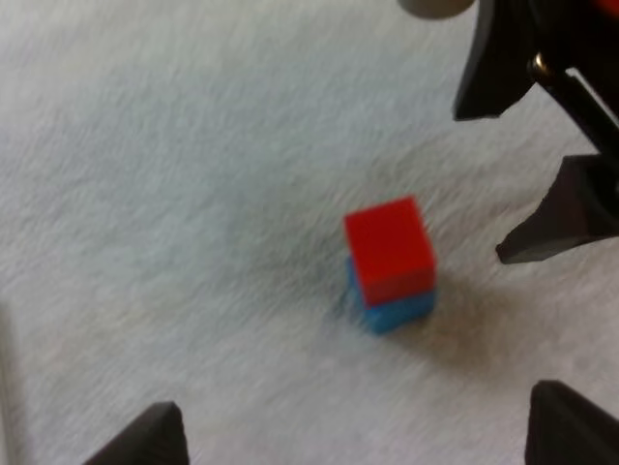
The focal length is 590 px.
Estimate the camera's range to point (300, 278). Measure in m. The estimated depth of point (300, 278) from the camera is 0.374 m.
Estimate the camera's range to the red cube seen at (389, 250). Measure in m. The estimated depth of the red cube seen at (389, 250) from the camera is 0.313 m.
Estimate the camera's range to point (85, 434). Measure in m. The estimated depth of point (85, 434) from the camera is 0.337 m.
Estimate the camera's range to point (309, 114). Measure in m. The estimated depth of point (309, 114) from the camera is 0.424 m.
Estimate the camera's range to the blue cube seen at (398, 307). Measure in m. The estimated depth of the blue cube seen at (398, 307) from the camera is 0.336 m.
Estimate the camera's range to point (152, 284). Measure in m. The estimated depth of point (152, 284) from the camera is 0.377 m.
